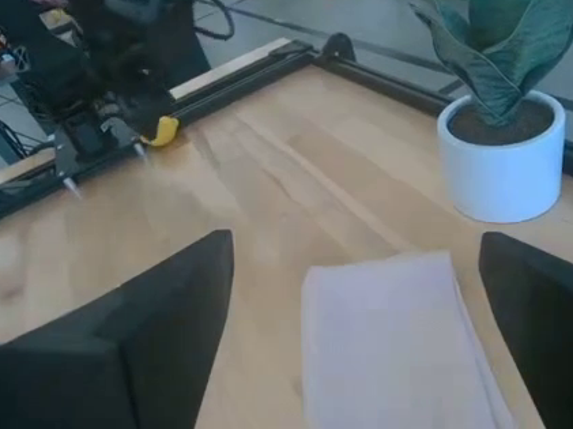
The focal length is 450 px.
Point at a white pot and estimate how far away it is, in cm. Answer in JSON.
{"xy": [502, 177], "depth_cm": 33.2}
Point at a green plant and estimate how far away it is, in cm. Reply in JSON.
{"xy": [502, 46], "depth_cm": 26.6}
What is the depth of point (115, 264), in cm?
45.5
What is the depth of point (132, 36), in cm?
44.3
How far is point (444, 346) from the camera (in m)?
0.278
